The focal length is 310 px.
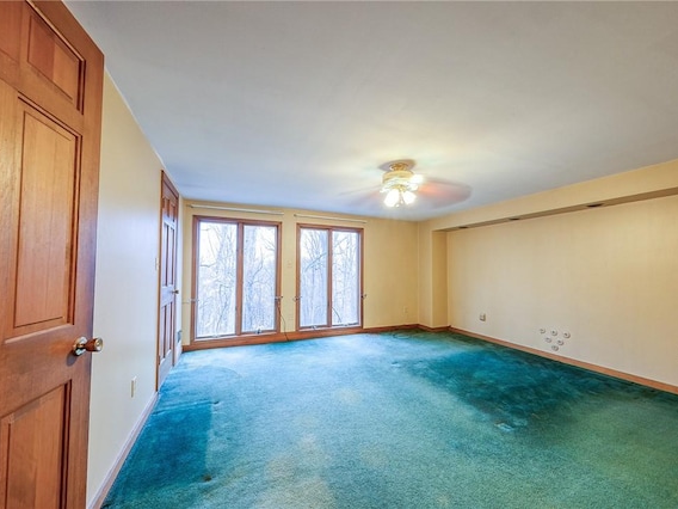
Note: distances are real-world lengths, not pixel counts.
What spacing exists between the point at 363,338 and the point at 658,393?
11.9 feet

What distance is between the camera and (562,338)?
13.5 feet

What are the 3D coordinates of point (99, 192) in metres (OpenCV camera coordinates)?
(-1.23, -0.31, 1.58)

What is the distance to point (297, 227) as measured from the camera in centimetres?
535

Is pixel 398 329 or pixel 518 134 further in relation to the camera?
pixel 398 329

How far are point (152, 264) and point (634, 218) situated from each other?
16.7 feet

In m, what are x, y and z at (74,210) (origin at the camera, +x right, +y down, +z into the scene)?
(-0.92, -0.15, 1.08)

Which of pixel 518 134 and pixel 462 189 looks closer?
pixel 518 134

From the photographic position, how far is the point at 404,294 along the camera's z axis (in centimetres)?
624

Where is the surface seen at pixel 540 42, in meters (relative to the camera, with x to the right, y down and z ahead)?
(0.91, -0.95, 1.37)

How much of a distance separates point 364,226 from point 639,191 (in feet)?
12.5

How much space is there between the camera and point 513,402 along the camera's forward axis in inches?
112

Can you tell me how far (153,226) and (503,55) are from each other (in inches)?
110

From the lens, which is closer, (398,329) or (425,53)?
(425,53)

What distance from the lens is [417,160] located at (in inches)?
112

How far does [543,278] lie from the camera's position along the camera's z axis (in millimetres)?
4374

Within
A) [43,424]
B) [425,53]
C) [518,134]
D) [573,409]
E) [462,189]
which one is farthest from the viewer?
[462,189]

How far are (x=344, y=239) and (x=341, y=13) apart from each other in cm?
465

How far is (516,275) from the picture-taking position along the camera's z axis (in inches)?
189

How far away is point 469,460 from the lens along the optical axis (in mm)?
2006

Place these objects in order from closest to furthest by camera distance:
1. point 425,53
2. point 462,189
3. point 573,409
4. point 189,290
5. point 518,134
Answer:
1. point 425,53
2. point 518,134
3. point 573,409
4. point 462,189
5. point 189,290

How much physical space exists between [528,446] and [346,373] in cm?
193

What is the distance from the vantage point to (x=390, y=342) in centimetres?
512
